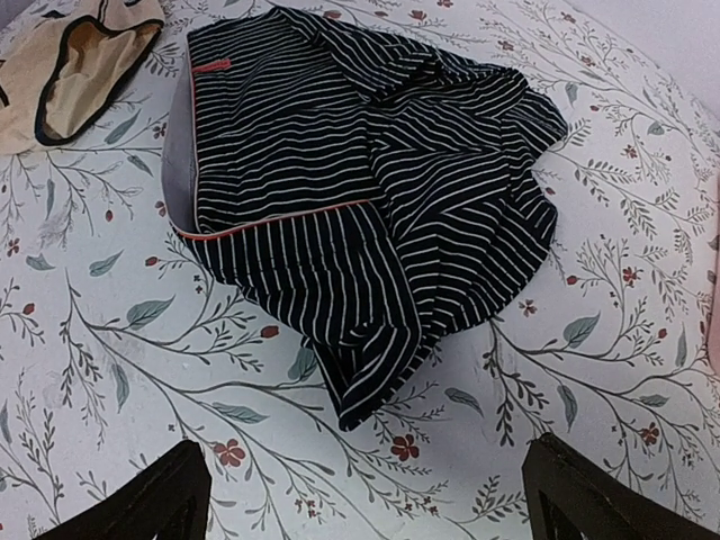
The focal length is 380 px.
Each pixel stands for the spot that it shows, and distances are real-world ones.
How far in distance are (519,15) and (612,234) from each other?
0.236m

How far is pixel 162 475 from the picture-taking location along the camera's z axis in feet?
0.237

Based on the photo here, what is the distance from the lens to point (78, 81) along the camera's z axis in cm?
22.2

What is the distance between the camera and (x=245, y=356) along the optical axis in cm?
18.5

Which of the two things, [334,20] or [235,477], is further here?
[334,20]

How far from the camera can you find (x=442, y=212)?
0.193 meters

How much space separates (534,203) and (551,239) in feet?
0.074

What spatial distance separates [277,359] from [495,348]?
114mm

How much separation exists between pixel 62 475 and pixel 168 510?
16.3cm

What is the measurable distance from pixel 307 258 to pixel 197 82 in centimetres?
15.4

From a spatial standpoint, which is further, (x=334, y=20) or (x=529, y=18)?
(x=529, y=18)

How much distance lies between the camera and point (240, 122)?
0.726 feet

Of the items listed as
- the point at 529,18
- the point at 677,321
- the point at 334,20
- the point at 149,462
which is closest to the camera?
the point at 149,462

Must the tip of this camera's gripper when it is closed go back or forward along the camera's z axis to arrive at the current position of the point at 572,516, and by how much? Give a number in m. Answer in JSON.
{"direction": "back", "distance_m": 0.022}

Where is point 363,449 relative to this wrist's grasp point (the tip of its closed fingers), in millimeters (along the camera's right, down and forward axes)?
(0, 37, 81)

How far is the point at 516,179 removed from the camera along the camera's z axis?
0.211m

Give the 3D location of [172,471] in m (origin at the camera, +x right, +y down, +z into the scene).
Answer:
(-0.046, 0.050, 0.076)

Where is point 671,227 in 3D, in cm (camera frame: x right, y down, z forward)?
(23.9, -3.0, 22.9)

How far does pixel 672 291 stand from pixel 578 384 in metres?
0.111

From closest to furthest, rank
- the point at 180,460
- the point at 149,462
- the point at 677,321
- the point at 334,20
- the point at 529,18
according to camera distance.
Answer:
1. the point at 180,460
2. the point at 149,462
3. the point at 677,321
4. the point at 334,20
5. the point at 529,18

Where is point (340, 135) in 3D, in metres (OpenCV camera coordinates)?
(-0.013, -0.078, 0.218)

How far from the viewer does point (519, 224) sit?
0.201m

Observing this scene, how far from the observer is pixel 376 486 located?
0.551ft

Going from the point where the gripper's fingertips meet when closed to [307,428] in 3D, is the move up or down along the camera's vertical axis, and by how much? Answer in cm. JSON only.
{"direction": "down", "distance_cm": 2.7}

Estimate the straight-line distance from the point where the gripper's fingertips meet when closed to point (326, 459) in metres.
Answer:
0.090

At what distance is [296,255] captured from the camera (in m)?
0.189

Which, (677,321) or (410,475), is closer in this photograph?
(410,475)
